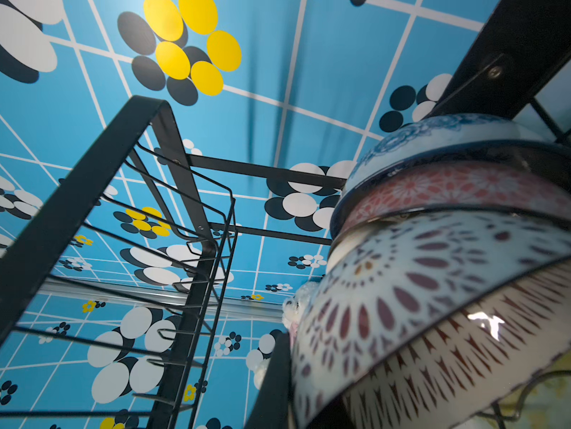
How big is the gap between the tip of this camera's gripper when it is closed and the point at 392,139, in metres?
0.096

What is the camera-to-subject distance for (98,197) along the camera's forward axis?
0.105 m

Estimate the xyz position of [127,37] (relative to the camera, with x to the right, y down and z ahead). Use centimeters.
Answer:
(-15.1, -15.7, 22.8)

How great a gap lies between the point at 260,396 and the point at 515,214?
84mm

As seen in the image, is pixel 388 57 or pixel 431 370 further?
pixel 388 57

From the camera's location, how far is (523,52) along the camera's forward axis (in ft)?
0.371

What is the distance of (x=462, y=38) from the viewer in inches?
7.82

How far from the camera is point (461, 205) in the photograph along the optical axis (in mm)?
72

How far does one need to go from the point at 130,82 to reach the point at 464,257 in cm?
32.8

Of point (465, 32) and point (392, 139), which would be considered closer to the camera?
point (392, 139)

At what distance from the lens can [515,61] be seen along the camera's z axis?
0.116 metres

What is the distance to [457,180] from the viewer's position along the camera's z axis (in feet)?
0.262

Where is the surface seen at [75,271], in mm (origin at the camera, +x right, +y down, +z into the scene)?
(-576, 145, 669)

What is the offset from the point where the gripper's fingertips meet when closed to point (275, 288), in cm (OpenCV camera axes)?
(-2.7, 13.6, 55.5)

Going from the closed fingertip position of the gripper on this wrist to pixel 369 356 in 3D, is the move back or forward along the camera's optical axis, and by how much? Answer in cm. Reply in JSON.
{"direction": "back", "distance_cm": 4.5}

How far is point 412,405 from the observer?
11.9 centimetres

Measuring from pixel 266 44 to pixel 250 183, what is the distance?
0.180 metres

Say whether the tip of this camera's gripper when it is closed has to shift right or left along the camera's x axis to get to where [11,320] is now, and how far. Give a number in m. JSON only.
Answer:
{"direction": "left", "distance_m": 0.088}

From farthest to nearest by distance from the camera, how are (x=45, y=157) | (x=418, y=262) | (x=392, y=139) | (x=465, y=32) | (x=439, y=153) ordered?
1. (x=45, y=157)
2. (x=465, y=32)
3. (x=392, y=139)
4. (x=439, y=153)
5. (x=418, y=262)

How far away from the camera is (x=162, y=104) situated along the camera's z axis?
14.3 cm

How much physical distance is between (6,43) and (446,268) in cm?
41.0

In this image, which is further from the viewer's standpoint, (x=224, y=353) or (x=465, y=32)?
(x=224, y=353)

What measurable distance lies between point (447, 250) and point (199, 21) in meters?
0.257

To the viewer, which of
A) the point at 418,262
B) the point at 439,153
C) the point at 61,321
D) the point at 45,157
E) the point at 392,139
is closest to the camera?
the point at 418,262

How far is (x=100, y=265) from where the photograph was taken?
63.0 cm

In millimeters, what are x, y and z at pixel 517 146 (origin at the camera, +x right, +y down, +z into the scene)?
(80, -22, 81)

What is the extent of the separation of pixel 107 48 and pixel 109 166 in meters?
0.205
